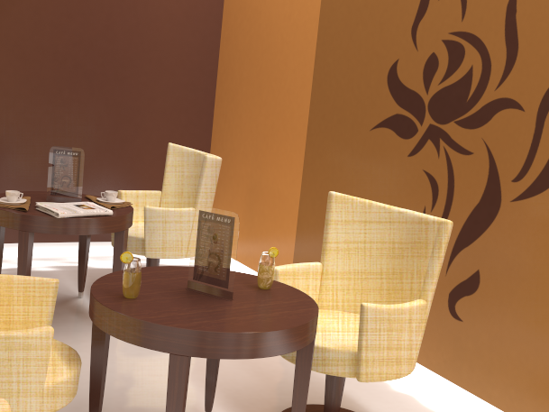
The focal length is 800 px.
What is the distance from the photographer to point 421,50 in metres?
4.35

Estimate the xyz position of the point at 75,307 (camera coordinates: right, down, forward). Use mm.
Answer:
(-1244, 637, 4931)

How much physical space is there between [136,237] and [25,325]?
1.97 m

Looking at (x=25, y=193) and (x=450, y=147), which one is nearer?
(x=450, y=147)

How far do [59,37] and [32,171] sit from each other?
1.04m

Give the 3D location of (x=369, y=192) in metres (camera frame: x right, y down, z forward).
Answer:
(0.55, -0.08, 4.74)

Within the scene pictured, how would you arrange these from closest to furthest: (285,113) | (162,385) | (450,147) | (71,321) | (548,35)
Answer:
(548,35), (162,385), (450,147), (71,321), (285,113)

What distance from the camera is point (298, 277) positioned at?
3.77m

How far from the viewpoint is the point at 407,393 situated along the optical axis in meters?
4.17

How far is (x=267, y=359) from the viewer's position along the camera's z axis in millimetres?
4424

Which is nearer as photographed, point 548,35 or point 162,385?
point 548,35

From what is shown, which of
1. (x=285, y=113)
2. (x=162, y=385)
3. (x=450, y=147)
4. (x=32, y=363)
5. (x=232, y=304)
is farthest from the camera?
(x=285, y=113)

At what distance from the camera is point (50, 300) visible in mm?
3031

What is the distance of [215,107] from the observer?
663 cm

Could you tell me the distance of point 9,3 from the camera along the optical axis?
566cm

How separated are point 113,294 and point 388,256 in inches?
55.3

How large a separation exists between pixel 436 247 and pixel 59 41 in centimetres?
371

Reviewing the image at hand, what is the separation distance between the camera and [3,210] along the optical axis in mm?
4285

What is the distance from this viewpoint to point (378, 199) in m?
4.67

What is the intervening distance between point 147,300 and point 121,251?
5.69ft

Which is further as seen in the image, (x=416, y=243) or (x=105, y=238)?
(x=105, y=238)

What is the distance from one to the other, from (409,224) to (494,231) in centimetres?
46

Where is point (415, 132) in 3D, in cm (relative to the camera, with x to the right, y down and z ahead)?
(76, -40, 439)
